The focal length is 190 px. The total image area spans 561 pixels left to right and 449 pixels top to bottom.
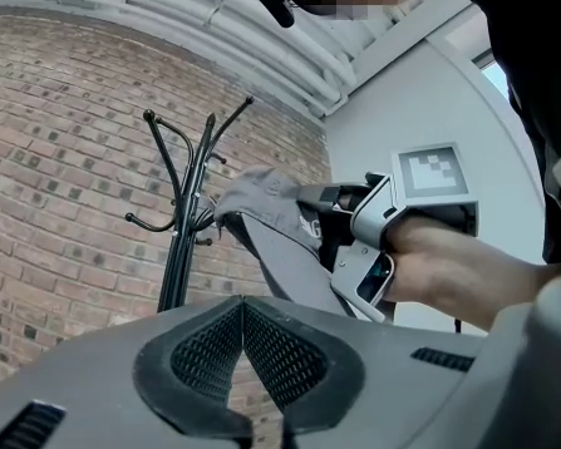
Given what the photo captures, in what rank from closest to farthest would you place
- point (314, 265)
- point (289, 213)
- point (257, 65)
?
point (314, 265) < point (289, 213) < point (257, 65)

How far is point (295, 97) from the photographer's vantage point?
4.361 feet

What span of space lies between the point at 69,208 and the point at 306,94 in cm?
150.9

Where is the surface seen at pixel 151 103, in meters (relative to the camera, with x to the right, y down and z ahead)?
(-0.556, -0.540, 0.611)

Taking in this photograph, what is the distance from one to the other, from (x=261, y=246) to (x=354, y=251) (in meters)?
0.084

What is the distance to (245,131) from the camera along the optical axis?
94.5 cm

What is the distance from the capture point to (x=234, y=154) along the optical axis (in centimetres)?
85.0

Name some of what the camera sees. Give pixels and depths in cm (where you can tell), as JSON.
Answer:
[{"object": "stand", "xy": [178, 225], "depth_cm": 34.7}, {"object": "stretched cap", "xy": [272, 212]}]

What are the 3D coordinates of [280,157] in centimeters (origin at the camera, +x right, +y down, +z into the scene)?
(0.8, -39.3, 107.6)

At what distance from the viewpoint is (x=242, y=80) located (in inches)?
42.00

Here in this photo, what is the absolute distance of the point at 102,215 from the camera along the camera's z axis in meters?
0.438

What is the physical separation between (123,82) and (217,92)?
51.5 cm

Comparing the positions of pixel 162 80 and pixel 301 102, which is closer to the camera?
pixel 162 80

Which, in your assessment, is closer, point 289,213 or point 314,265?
point 314,265

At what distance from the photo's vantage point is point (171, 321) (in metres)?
0.073

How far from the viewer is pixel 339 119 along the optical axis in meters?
1.467

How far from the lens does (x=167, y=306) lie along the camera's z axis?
0.964 ft

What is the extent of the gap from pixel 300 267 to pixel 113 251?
59.3cm
